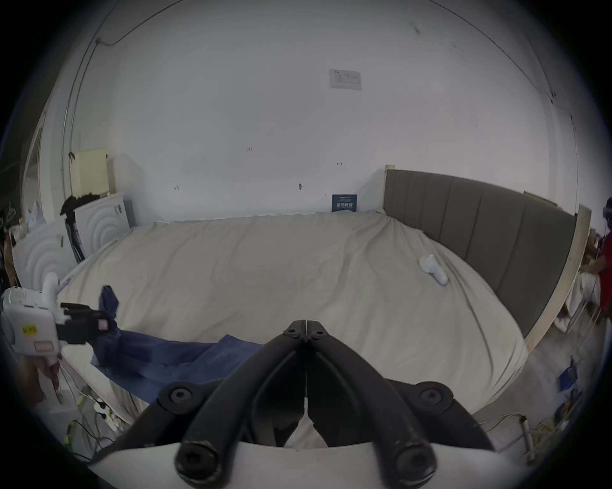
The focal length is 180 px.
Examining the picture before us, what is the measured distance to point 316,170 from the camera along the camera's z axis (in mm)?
1160

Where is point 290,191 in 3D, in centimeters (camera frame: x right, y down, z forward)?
(-10.8, -36.6, 121.0)

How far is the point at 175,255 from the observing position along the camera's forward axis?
0.63m

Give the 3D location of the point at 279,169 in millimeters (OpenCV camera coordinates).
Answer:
(-181, -509, 1146)

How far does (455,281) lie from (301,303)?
44.9 cm

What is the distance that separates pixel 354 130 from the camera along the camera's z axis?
3.443 ft

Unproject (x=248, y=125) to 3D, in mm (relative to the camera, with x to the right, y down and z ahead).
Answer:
(-388, -801, 1010)

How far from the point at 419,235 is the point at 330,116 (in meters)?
0.94

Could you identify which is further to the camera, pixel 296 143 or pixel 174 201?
pixel 174 201

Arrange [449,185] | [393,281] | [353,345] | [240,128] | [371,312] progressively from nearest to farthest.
[353,345] → [371,312] → [393,281] → [449,185] → [240,128]

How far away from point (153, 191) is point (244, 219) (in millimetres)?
963

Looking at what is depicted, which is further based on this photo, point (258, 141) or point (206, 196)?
point (206, 196)

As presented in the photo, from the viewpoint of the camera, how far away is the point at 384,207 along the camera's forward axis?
3.725ft

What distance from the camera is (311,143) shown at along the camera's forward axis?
3.557 feet

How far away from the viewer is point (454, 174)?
1158 mm

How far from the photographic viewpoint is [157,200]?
1172 millimetres

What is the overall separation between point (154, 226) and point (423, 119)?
2201mm

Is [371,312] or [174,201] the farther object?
[174,201]

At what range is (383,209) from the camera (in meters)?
1.15

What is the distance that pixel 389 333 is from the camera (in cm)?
31.5

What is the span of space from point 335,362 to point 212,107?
1494mm

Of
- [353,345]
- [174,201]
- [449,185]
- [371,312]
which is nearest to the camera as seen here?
[353,345]

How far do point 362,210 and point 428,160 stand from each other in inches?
27.81
